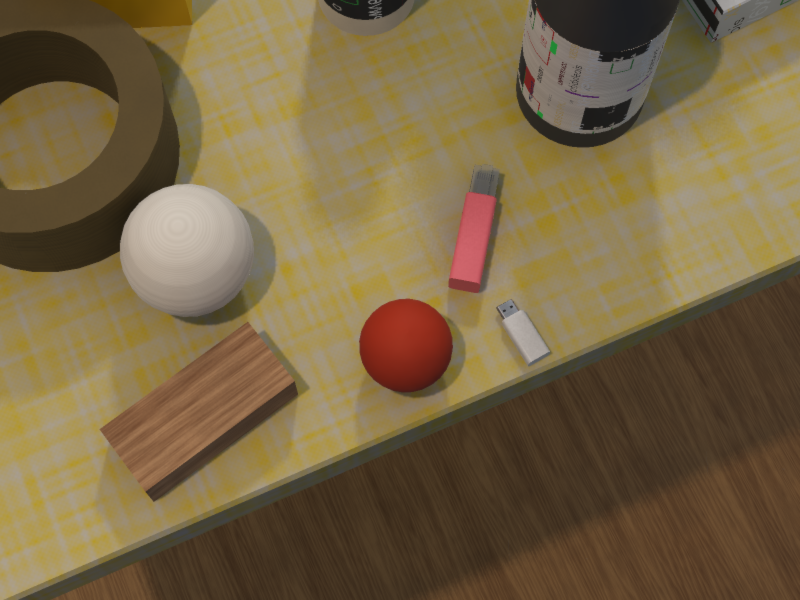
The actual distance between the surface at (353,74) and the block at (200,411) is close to 7.1 inches.
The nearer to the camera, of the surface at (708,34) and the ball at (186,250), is the ball at (186,250).
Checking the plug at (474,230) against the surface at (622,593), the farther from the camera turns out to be the surface at (622,593).
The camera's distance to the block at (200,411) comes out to 23.9 inches.
